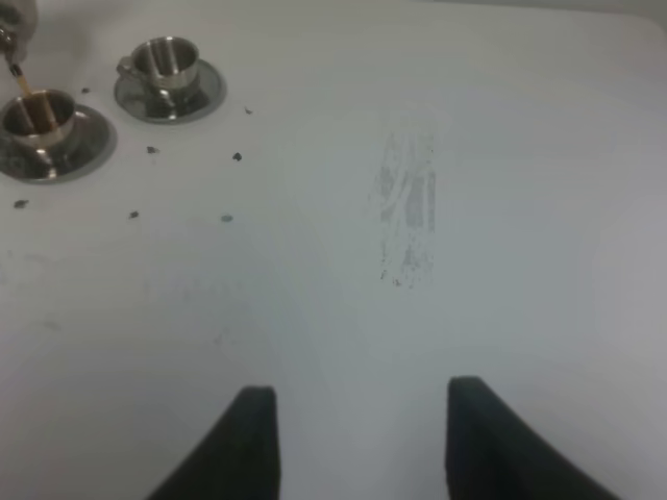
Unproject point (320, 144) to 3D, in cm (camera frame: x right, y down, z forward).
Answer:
(-0.9, -9.4, 53.9)

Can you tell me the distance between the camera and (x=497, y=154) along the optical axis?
53.4cm

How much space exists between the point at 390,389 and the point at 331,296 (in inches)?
3.12

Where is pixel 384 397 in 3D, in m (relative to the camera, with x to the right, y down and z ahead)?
(0.032, 0.088, 0.387)

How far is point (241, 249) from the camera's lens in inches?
18.16

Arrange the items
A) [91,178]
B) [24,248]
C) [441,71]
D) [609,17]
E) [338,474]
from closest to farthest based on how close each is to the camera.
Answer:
1. [338,474]
2. [24,248]
3. [91,178]
4. [441,71]
5. [609,17]

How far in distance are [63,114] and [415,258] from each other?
306mm

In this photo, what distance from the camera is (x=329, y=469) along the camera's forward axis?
1.174 feet

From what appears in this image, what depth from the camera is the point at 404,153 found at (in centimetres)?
53.3

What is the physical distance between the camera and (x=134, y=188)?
1.643 ft

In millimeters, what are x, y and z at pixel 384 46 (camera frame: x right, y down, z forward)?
(53, -210, 638)

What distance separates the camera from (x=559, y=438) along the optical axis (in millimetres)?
373

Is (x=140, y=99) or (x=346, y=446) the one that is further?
(x=140, y=99)

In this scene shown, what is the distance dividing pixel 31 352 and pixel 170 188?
16.4 centimetres

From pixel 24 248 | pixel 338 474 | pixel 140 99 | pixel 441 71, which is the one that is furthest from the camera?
pixel 441 71

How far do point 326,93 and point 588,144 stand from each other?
0.773 feet

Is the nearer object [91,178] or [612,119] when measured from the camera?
[91,178]

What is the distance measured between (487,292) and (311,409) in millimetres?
151

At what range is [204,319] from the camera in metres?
0.422

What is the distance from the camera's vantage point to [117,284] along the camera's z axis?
0.439m

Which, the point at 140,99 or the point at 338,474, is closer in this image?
the point at 338,474

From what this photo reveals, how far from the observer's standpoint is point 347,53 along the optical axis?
62.9cm

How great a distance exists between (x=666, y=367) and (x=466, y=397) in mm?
360
